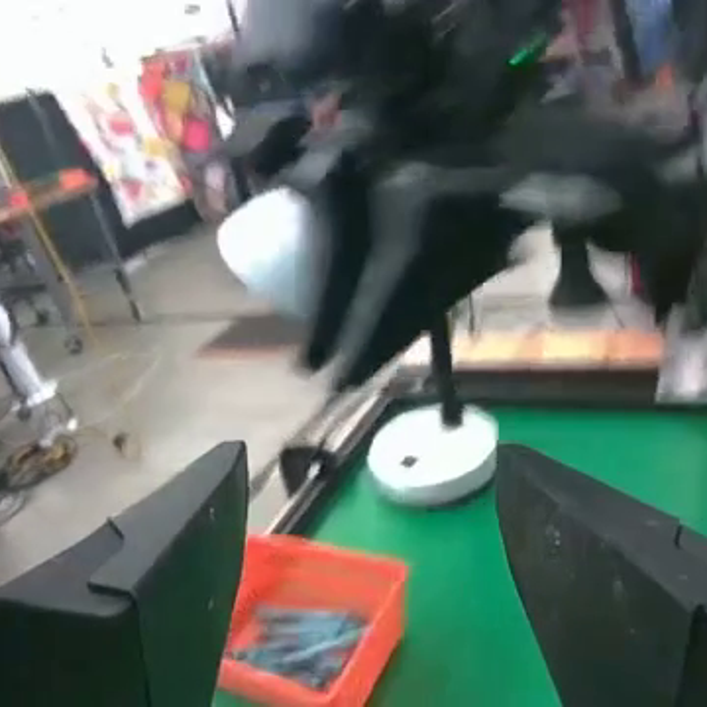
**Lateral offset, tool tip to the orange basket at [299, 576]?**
Around 2.4 cm left.

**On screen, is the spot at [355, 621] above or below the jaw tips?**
The spot at [355, 621] appears below the jaw tips in the frame.

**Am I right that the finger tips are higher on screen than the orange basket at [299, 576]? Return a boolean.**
True.

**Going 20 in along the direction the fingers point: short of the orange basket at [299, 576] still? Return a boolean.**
False

